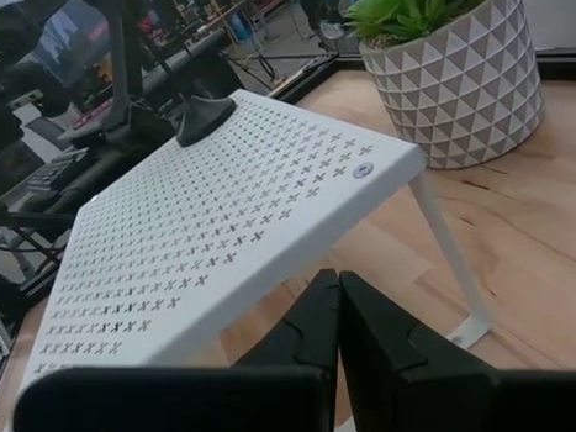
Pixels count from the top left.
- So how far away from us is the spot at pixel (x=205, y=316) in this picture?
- ~0.163 metres
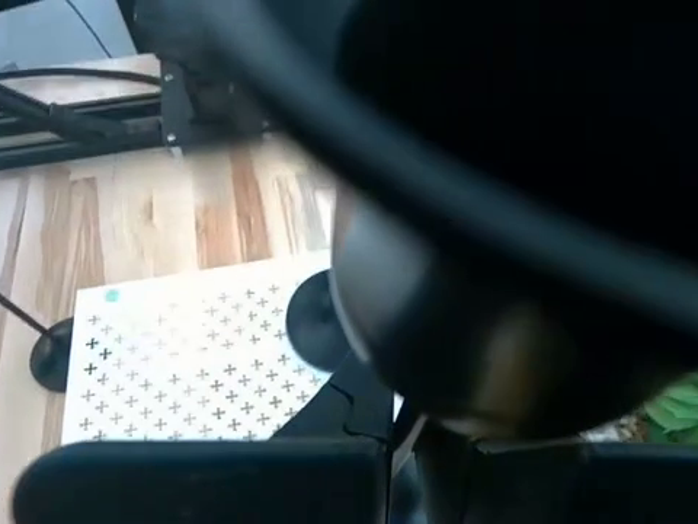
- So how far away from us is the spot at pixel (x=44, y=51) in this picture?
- ~0.656 metres
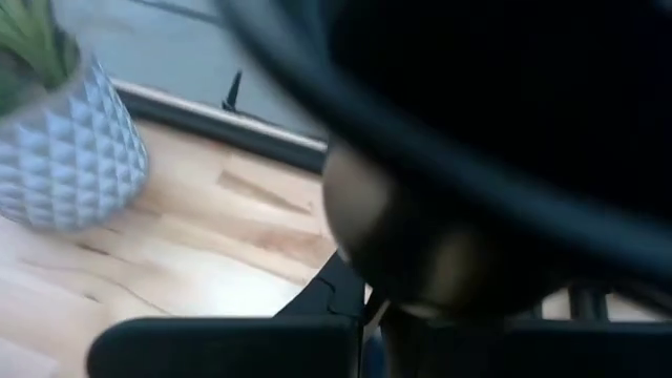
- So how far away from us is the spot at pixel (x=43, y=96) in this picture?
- ~0.221 metres
